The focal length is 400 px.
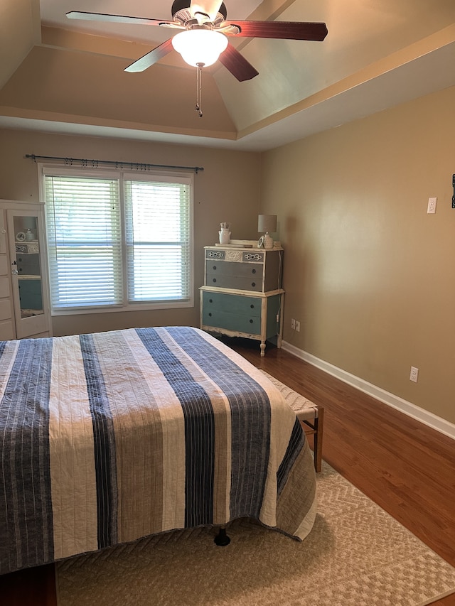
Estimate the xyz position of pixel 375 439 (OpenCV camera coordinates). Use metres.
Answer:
(1.01, 0.93, 2.74)

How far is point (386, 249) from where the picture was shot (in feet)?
10.8

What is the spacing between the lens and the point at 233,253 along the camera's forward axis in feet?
14.7

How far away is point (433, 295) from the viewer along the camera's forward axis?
290cm

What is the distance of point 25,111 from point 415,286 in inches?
142

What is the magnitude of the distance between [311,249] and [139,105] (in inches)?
86.5

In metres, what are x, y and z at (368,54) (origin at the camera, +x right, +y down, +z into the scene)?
(0.91, -1.60, 2.57)

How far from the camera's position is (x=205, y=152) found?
15.8ft

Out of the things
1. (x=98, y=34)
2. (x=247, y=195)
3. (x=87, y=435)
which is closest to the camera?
(x=87, y=435)

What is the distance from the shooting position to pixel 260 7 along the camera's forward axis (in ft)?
9.09

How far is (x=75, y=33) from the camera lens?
10.1 feet

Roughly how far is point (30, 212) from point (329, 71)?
2927mm

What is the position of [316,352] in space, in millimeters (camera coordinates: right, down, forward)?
(938, 527, 4246)

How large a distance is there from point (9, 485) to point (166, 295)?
12.0 ft

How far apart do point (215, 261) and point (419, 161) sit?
7.77 ft

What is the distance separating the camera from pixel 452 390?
280 centimetres

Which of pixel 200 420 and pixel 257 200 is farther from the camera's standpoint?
pixel 257 200

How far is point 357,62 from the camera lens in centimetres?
266

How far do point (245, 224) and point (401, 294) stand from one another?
250cm

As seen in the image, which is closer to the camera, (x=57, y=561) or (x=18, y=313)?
(x=57, y=561)

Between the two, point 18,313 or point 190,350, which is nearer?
point 190,350

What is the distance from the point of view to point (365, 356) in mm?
3570

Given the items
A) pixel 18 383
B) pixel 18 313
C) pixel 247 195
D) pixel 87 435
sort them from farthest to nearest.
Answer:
pixel 247 195
pixel 18 313
pixel 18 383
pixel 87 435
